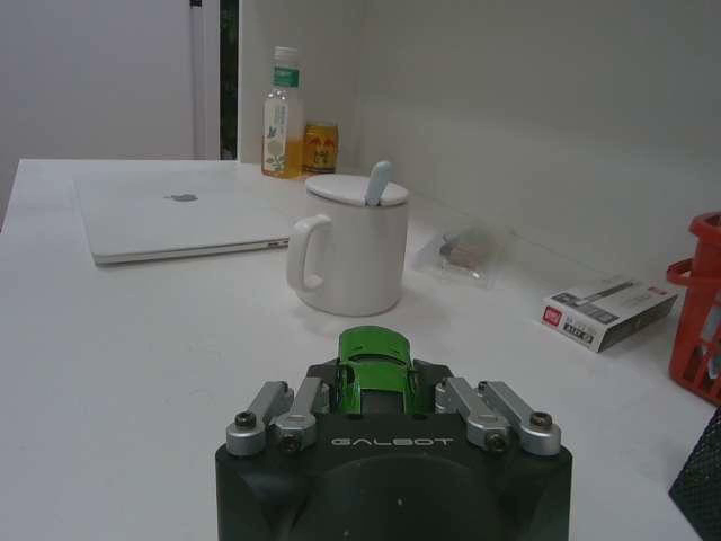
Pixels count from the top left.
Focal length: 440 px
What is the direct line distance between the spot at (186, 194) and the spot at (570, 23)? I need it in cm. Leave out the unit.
50.5
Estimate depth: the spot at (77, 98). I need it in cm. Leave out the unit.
186.9
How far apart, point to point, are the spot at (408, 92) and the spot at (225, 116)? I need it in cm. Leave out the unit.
168.2
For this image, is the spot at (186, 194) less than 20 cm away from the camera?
No
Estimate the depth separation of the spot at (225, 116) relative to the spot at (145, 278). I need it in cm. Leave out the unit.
183.0
